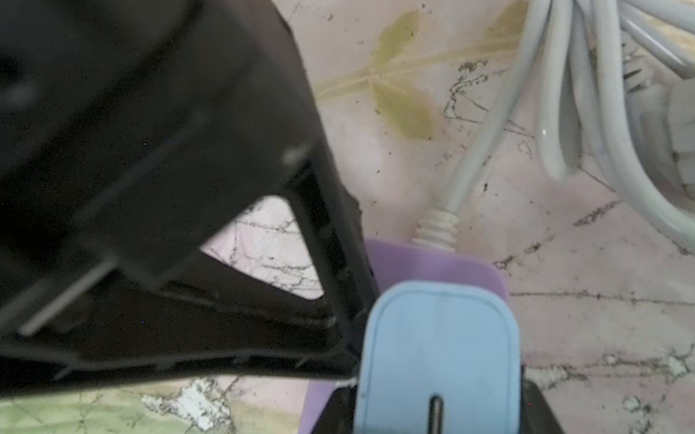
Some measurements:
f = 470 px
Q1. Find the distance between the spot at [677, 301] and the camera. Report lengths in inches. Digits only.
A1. 5.4

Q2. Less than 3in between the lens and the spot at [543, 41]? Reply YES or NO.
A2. NO

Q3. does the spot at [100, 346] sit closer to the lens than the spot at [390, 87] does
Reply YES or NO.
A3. YES

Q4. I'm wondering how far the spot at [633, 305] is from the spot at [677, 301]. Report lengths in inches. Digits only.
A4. 0.5

